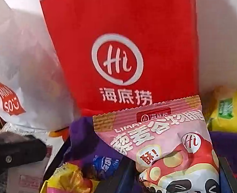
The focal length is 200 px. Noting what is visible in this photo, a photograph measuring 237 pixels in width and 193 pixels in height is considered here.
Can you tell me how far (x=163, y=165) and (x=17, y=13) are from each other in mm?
405

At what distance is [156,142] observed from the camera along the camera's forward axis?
0.331 ft

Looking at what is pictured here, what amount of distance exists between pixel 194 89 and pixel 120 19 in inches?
5.50

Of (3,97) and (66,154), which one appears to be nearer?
(66,154)

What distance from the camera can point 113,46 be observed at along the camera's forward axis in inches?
10.86

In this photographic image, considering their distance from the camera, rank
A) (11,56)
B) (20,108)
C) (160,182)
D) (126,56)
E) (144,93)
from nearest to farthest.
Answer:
(160,182) < (126,56) < (144,93) < (11,56) < (20,108)

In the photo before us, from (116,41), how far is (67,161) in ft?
0.72

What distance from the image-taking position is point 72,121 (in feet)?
1.42

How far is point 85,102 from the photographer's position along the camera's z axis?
1.245 ft

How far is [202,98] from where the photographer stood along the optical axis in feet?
1.24

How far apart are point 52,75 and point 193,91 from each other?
27.5cm

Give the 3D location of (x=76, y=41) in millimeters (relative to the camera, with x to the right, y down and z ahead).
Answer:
(-68, -83, 297)

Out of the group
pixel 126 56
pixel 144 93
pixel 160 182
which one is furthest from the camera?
pixel 144 93

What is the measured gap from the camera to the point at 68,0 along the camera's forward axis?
0.26 metres

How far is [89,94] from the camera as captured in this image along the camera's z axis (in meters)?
0.36

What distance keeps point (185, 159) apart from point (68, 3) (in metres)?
0.26

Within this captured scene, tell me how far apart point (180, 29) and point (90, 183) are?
0.759 ft

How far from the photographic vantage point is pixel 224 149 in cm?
27.3

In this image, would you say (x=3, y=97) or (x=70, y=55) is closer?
(x=70, y=55)

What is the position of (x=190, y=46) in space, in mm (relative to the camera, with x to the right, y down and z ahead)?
(83, -62, 224)

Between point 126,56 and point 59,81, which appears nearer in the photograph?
point 126,56

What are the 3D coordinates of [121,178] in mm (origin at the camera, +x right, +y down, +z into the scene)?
(0, 39, 92)

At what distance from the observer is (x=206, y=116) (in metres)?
0.31
